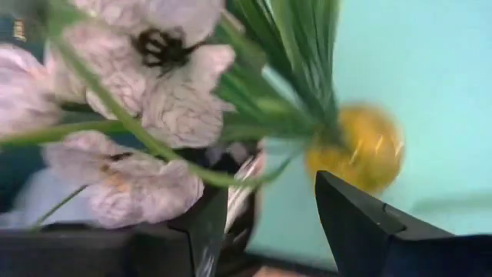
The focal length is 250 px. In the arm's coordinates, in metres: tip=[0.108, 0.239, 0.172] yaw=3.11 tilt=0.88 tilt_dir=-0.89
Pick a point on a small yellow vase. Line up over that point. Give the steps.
Small yellow vase: pixel (355, 148)
Where the gripper would land: (370, 195)
Gap right in the image ≈ 0.013 m (measured in the arm's xy plane; from this camera angle, the point appears left of the landing spot)
Gap up in the image ≈ 0.029 m
Image right, in the arm's axes = (cos(yaw), sin(yaw)) = (cos(3.11), sin(3.11)) = (-1.000, 0.032)
Image up, in the arm's axes = (-sin(yaw), cos(yaw)) = (-0.032, -1.000)
Move = gap right × image right + gap up × image up = 0.013 × (-1.000, 0.032) + 0.029 × (-0.032, -1.000) = (-0.014, -0.029) m
Goal = tip + move = (0.108, 0.239) + (-0.014, -0.029) = (0.094, 0.210) m
Distance to move = √((-0.014)² + (-0.029)²) = 0.032 m
Lined up to begin with (within 0.02 m)? 0.032 ≥ 0.02, so no
